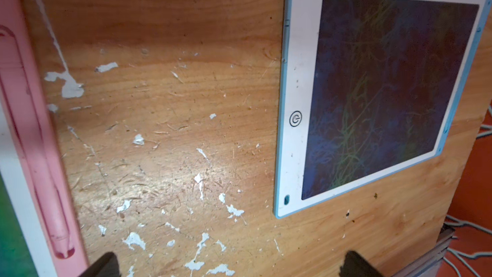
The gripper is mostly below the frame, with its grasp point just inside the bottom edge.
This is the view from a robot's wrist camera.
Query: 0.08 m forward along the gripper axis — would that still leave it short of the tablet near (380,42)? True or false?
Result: True
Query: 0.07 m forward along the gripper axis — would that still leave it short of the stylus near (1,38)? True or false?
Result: False
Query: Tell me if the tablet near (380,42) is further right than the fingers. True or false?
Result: True
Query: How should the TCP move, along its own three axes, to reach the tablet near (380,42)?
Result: 0.134 m to the right / 0.069 m up / 0.151 m forward
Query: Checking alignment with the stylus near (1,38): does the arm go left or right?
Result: Left
